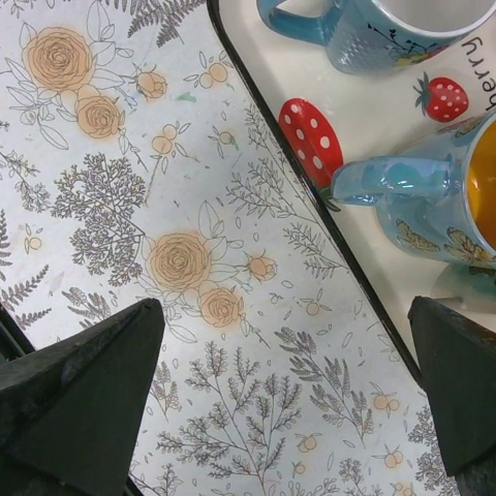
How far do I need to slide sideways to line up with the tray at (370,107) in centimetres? Right 5.8 cm
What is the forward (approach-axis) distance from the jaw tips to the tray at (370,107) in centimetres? 19.7 cm
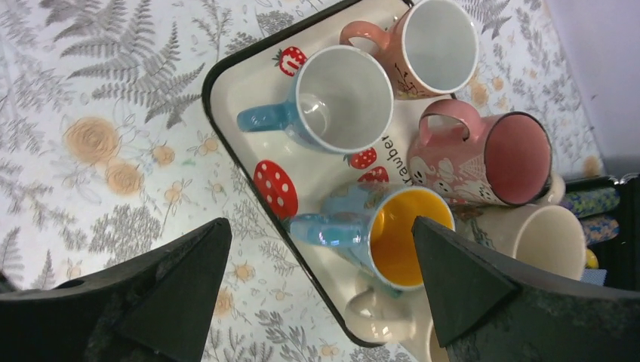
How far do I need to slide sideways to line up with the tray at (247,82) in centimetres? Left 7.4 cm
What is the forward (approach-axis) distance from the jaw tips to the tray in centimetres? 20.3 cm
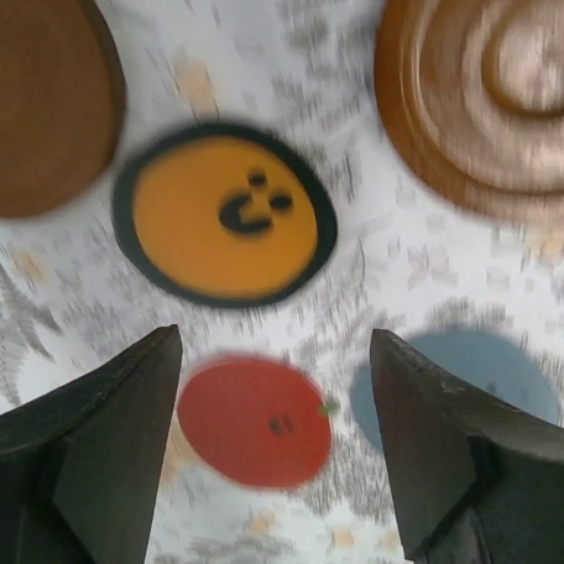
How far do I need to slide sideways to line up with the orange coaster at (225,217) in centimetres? Left 2.0 cm
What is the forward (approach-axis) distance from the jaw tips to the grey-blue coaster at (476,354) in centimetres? 3.5 cm
